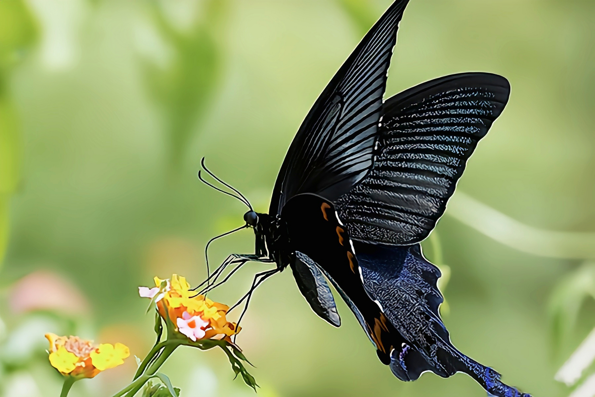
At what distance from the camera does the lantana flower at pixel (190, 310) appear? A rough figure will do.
7 inches
